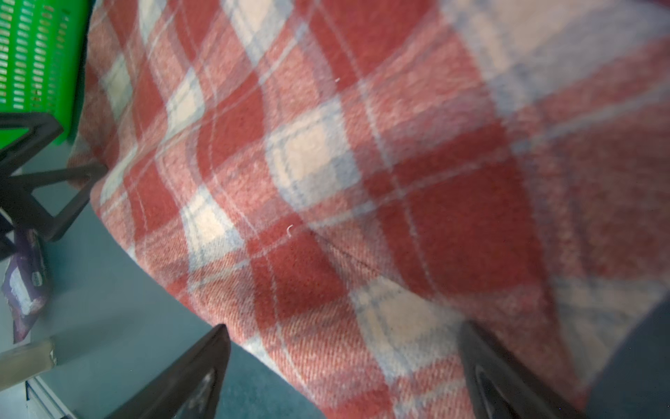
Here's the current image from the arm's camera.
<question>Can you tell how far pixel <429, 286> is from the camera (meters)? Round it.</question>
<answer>0.10</answer>
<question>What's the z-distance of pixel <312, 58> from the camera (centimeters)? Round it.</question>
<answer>11</answer>
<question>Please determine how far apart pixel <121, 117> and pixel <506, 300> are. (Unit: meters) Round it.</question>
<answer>0.31</answer>
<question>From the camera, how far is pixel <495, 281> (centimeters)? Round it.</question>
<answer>9</answer>
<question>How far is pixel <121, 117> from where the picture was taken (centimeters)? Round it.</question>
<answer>22</answer>
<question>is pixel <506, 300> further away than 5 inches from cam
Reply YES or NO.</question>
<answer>NO.</answer>
